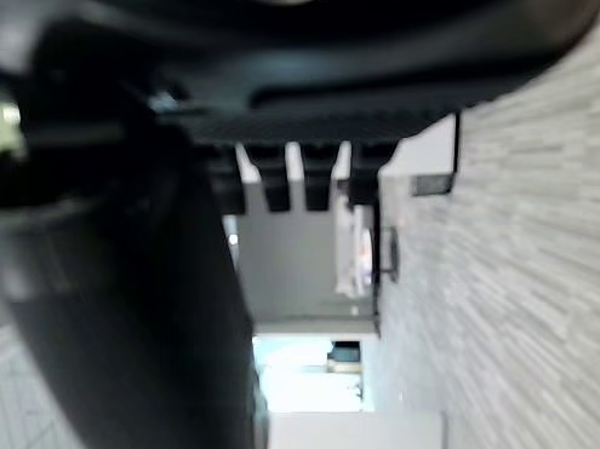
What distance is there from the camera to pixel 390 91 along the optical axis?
0.057 metres

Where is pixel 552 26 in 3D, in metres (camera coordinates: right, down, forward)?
(0.035, -0.028, 0.050)

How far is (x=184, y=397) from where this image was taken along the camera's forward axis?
0.072 m

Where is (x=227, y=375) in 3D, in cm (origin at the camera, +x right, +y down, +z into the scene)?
(-1.5, 3.2, 7.7)

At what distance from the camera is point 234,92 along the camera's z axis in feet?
0.187

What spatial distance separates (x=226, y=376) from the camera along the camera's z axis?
0.253 ft

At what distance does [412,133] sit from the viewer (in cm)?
7.6

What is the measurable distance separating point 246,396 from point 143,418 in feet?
0.073

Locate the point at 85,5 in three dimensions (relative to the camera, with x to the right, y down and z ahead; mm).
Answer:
(-28, -28, 47)

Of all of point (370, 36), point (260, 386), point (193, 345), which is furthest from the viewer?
point (260, 386)

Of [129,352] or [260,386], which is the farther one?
[260,386]

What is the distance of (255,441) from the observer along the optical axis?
0.305 ft

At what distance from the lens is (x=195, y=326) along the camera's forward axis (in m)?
0.069

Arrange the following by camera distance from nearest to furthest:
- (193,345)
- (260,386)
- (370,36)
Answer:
(370,36), (193,345), (260,386)

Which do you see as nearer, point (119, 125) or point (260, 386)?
point (119, 125)

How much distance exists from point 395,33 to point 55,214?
0.054 metres

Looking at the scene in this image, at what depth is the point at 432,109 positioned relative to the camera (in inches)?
2.51

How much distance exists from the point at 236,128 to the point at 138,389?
5.2 centimetres

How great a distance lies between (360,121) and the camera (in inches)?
2.67

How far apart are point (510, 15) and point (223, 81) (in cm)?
4.1

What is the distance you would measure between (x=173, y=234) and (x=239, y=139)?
0.086ft
